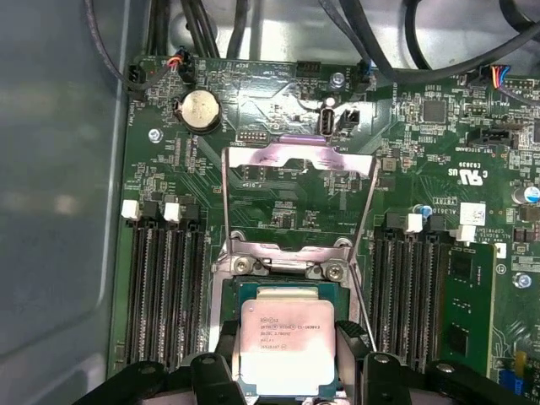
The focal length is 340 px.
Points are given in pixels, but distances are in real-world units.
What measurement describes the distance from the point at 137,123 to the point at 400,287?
16.1cm

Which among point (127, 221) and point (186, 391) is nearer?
point (186, 391)

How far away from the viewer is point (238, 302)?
158 mm

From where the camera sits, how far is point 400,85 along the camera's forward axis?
0.176m

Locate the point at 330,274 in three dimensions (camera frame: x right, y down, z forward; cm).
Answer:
(3.1, 3.4, 16.6)

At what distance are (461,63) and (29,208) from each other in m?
0.202

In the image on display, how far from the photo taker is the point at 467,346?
0.146 meters

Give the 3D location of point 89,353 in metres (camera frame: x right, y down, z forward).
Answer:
(-0.086, 0.071, 0.160)

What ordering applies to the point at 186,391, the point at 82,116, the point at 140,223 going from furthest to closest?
the point at 140,223 → the point at 82,116 → the point at 186,391

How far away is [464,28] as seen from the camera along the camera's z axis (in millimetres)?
190

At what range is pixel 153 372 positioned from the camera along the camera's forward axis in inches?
4.05

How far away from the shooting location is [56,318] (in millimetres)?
134

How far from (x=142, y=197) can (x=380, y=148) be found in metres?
0.128

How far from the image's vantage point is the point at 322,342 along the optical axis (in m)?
0.153

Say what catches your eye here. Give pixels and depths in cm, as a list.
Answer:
- silvery-beige square cpu (283,351): 15.3 cm

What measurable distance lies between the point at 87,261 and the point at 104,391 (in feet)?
0.252

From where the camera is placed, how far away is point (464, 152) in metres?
0.174

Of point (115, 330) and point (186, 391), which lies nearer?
point (186, 391)
